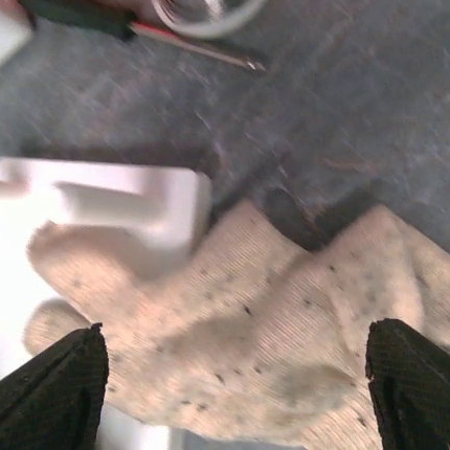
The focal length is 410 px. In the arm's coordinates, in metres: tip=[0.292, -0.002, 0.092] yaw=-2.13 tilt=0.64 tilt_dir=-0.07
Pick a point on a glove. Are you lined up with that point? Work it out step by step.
Glove: pixel (240, 347)
Where the gripper would land, going straight down: (280, 307)
Gap right in the picture ~ -0.015 m
Gap up in the picture ~ -0.015 m
Picture right, in the arm's axes = (cos(yaw), sin(yaw)) = (cos(-2.13), sin(-2.13)) = (-0.531, -0.848)
Picture up, in the arm's axes = (-sin(yaw), cos(yaw)) = (0.848, -0.531)
Move = gap right * picture right + gap up * picture up = -0.015 * (-0.531, -0.848) + (-0.015) * (0.848, -0.531) = (-0.005, 0.021) m
New position = tip + move = (0.292, -0.002) + (-0.005, 0.021) = (0.287, 0.019) m
Length of the move = sqrt((-0.005)**2 + 0.021**2) = 0.022 m
Lined up (within 0.02 m)? 0.022 >= 0.02, so no
